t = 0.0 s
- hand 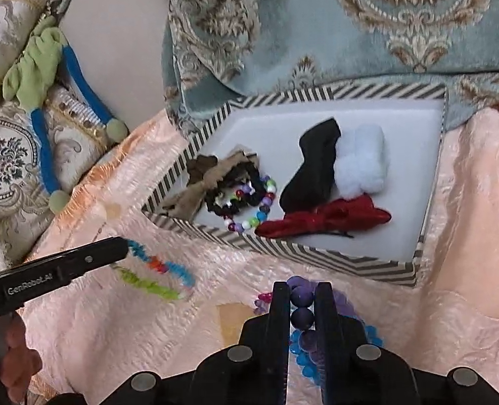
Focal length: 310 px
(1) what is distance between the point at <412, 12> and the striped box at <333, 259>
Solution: About 12.8 inches
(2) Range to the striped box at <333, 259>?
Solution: About 8.7 inches
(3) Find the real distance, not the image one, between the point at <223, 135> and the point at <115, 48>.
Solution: About 18.6 inches
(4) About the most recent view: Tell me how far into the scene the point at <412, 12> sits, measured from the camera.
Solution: About 11.7 inches
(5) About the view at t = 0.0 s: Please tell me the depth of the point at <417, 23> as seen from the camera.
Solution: About 11.8 inches
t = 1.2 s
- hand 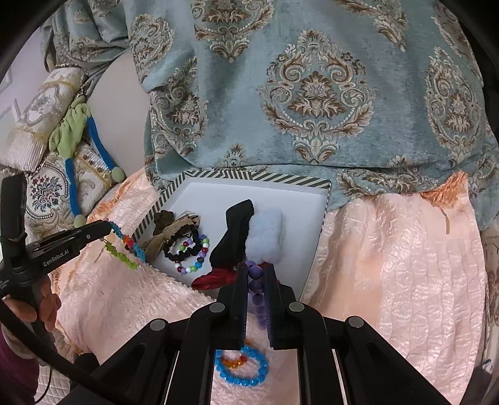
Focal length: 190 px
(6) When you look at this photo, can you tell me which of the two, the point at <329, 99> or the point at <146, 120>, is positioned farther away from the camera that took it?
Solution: The point at <146, 120>
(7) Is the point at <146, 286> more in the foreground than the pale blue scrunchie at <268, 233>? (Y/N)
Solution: N
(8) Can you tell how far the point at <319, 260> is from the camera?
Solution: About 9.6 inches
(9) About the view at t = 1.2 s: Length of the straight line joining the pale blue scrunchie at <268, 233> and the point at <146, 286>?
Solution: About 9.0 inches
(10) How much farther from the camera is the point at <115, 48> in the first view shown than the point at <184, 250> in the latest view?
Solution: 14.4 inches
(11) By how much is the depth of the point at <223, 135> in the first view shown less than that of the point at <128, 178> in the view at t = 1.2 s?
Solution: 4.0 inches
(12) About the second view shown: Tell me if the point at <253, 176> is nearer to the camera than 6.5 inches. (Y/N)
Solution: N
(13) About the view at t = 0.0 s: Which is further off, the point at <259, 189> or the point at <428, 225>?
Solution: The point at <259, 189>
